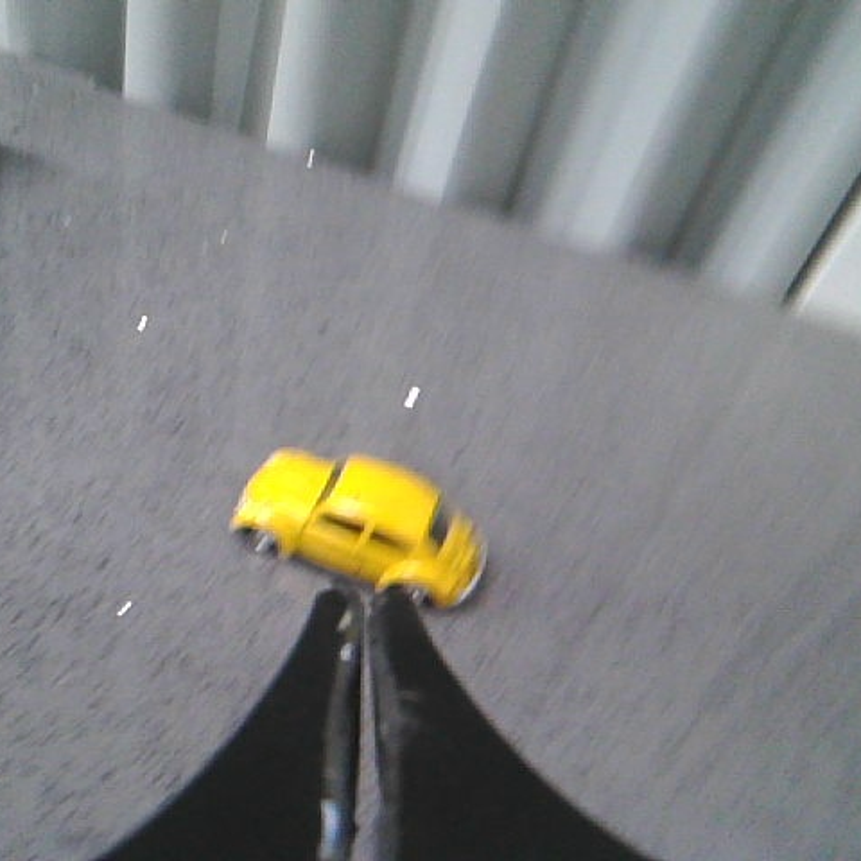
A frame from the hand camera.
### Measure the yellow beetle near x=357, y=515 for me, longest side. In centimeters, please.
About 10.9 centimeters, I think.

